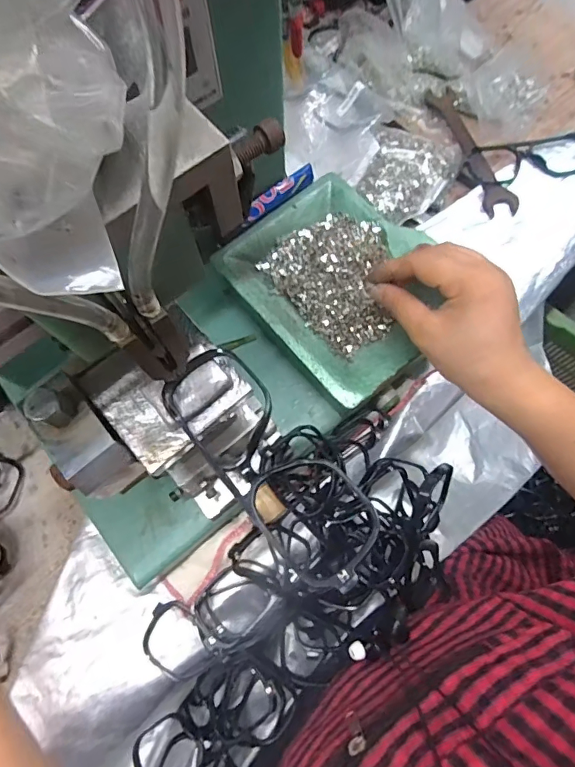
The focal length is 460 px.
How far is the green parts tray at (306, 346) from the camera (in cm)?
42.5
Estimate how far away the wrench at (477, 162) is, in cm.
58.6
